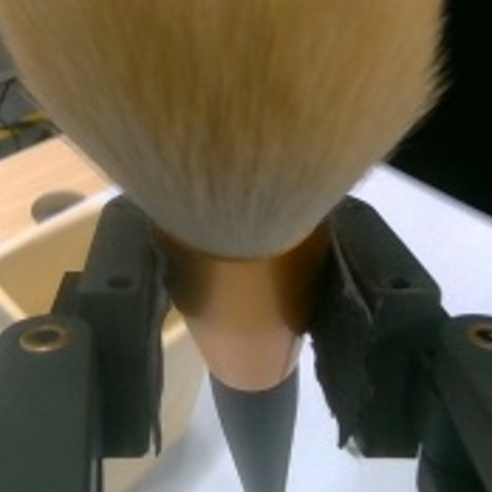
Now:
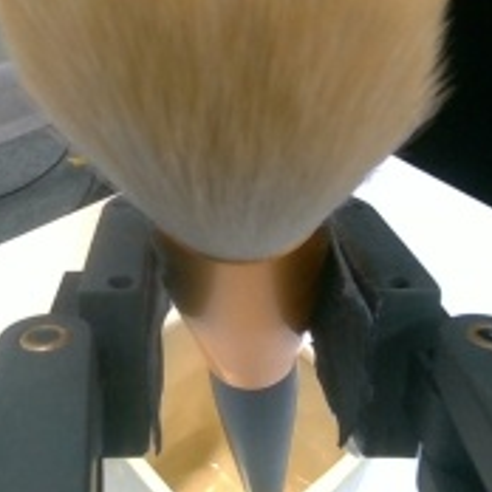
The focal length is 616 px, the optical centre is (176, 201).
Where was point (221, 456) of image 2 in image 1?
hidden
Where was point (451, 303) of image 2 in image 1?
hidden
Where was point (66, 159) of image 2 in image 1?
out of view
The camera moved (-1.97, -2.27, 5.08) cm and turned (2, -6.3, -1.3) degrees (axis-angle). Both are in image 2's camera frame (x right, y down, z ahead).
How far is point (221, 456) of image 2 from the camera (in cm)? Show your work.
Same point in image 1: hidden, so can't triangulate
Depth ≈ 31.1 cm
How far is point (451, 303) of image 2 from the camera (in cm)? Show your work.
Same point in image 1: hidden, so can't triangulate
Depth ≈ 40.3 cm
